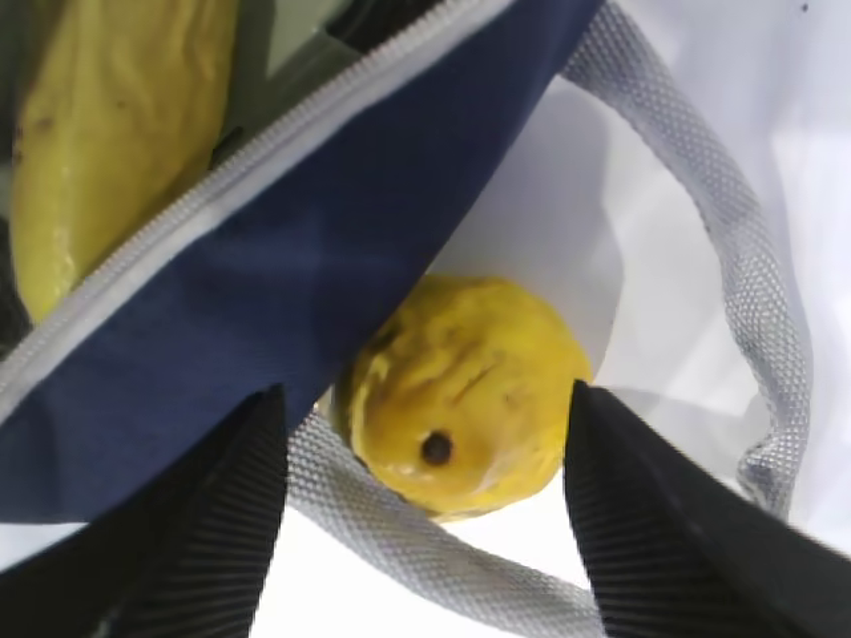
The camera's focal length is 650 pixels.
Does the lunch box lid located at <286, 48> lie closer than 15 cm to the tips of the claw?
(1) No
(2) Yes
(2)
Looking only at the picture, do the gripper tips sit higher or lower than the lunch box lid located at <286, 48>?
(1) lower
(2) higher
(1)
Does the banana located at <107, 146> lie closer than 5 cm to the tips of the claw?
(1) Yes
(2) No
(2)
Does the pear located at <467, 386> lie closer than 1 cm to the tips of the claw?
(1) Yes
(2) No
(2)
